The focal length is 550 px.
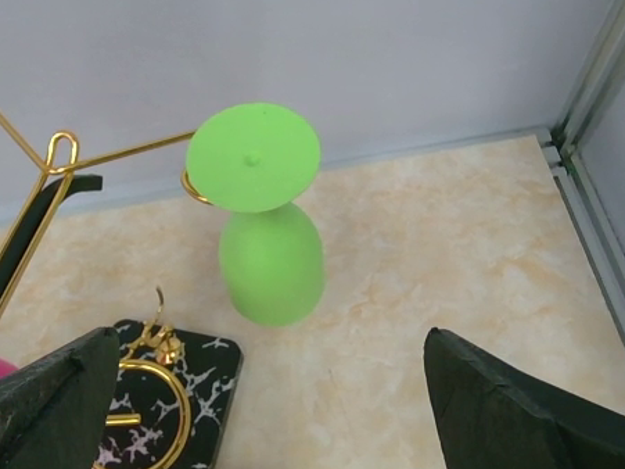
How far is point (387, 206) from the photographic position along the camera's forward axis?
1.999ft

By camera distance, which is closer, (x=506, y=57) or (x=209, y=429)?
(x=209, y=429)

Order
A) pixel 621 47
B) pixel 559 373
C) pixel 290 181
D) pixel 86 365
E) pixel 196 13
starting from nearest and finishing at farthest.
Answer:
1. pixel 86 365
2. pixel 290 181
3. pixel 196 13
4. pixel 559 373
5. pixel 621 47

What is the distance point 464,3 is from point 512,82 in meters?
0.131

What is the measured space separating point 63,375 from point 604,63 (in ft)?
1.986

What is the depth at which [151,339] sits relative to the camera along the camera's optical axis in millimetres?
486

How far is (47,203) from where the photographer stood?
30.6 cm

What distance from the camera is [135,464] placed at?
1.550ft

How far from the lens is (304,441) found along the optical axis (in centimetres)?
49.2

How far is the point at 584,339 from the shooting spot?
52.2 cm

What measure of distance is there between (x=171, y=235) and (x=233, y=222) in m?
0.267

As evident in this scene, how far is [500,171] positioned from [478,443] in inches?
21.71

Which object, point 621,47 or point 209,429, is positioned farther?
point 621,47

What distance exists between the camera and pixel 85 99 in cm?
53.0

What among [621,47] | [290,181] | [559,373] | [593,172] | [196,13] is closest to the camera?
[290,181]

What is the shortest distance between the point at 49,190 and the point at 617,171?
57.1cm

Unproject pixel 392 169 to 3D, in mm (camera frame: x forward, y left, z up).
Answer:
(632, -91, 73)

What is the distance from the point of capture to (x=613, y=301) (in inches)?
21.55

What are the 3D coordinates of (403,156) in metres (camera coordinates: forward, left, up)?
(0.641, -0.105, 0.090)

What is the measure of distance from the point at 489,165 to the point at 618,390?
0.872 feet

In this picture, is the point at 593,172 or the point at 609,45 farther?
the point at 593,172

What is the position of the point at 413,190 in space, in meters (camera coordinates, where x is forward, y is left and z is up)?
(0.616, -0.112, 0.048)

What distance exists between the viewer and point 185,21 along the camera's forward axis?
474 mm
